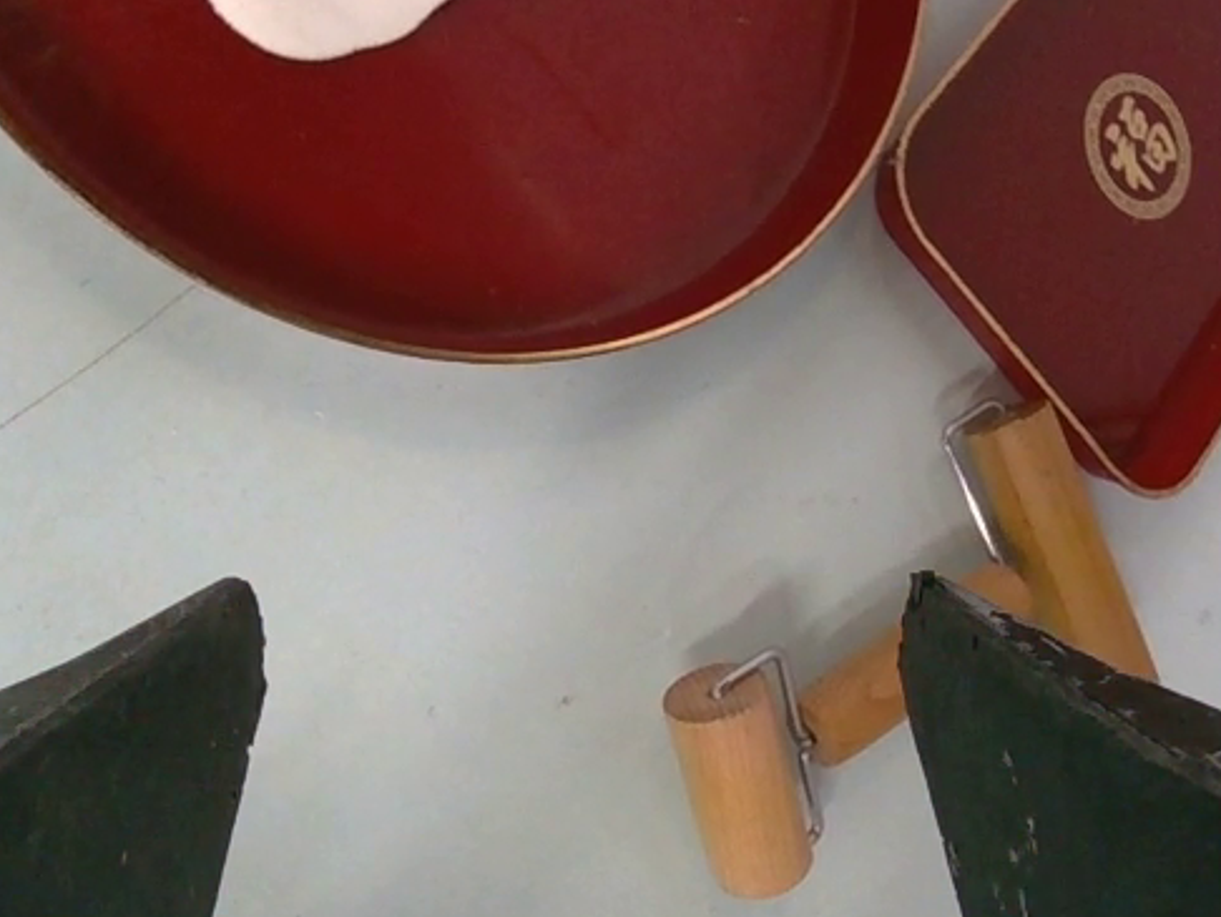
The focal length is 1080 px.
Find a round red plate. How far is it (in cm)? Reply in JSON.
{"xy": [511, 189], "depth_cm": 30.8}
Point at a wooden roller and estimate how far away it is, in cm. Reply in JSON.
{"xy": [734, 749], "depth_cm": 28.4}
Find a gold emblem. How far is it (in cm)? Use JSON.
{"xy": [1134, 119], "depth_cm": 40.0}
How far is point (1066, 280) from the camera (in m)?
0.38
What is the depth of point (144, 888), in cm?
10.8
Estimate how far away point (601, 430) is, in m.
0.32
